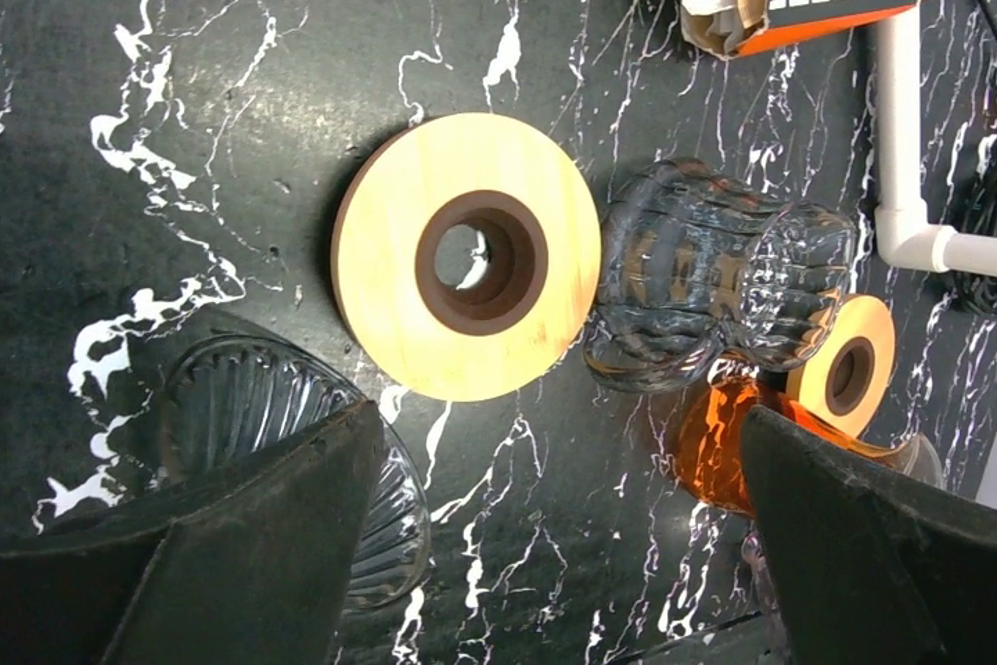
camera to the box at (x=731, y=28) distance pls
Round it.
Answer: I'd estimate 0.28 m.
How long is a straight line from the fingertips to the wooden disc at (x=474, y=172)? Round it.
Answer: About 0.13 m from the wooden disc at (x=474, y=172).
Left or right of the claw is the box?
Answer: Hmm, right.
